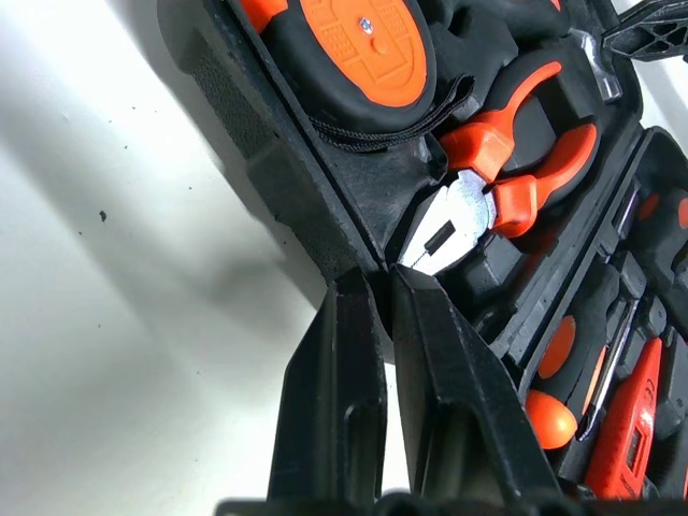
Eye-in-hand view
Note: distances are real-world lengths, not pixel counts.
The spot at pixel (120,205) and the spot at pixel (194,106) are 3cm apart.
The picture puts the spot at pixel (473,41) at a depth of 14cm.
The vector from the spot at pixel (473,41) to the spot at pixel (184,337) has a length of 13cm.
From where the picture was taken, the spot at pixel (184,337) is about 10cm away.
